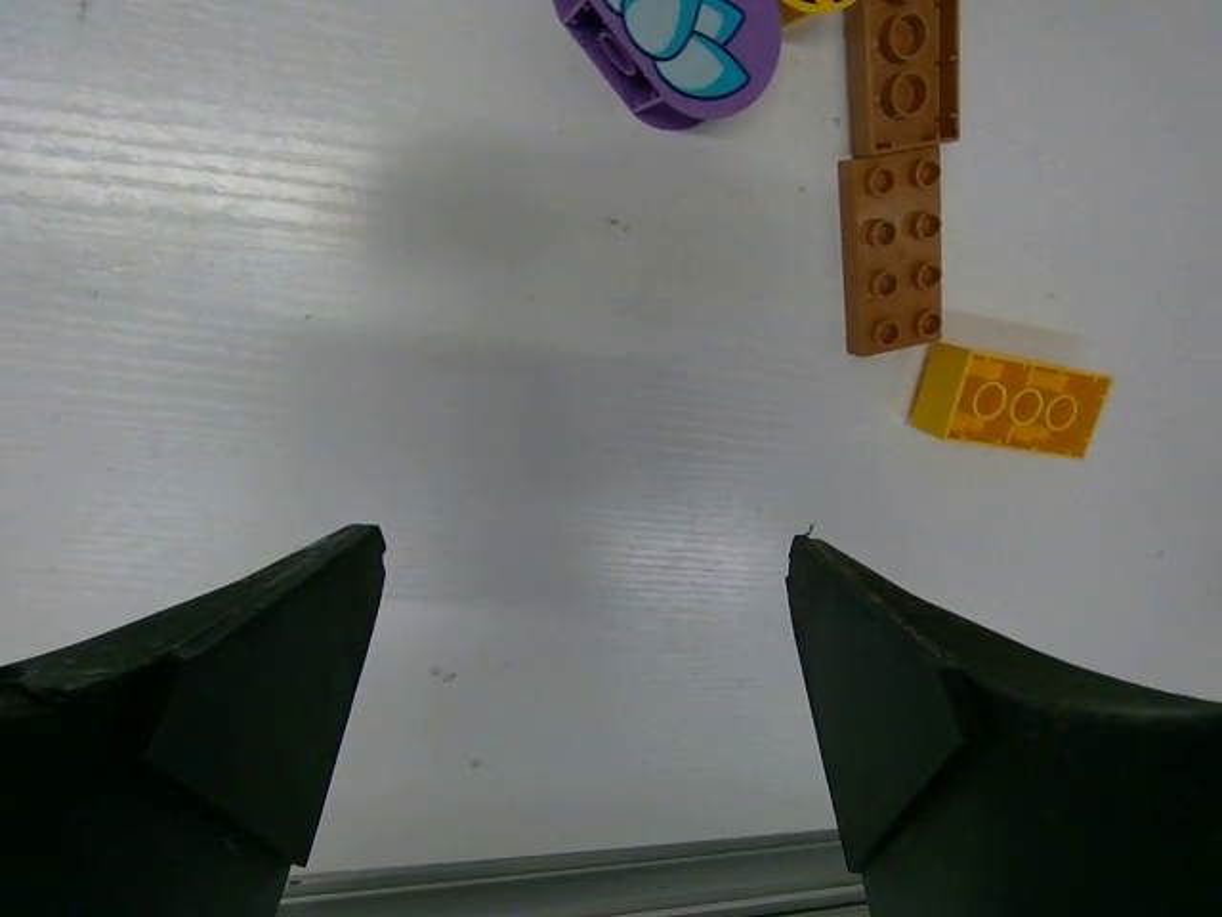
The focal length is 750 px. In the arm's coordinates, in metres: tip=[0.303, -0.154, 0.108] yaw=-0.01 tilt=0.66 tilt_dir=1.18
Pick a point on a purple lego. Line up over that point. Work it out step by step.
Purple lego: pixel (684, 62)
Spot straight below the gripper: (509, 437)
Error right in the image ≈ 0.042 m
Error up in the image ≈ 0.104 m
Image right, in the arm's axes = (cos(yaw), sin(yaw)) = (cos(-0.01), sin(-0.01)) = (1.000, -0.010)
Image up, in the arm's axes = (-sin(yaw), cos(yaw)) = (0.010, 1.000)
Move = error right × image right + error up × image up = 0.042 × (1.000, -0.010) + 0.104 × (0.010, 1.000) = (0.043, 0.104) m
Target = tip + move = (0.303, -0.154) + (0.043, 0.104) = (0.346, -0.050) m
Distance to move = √(0.043² + 0.104²) = 0.113 m
Lined up before the move (within 0.02 m)? 0.113 ≥ 0.02, so no
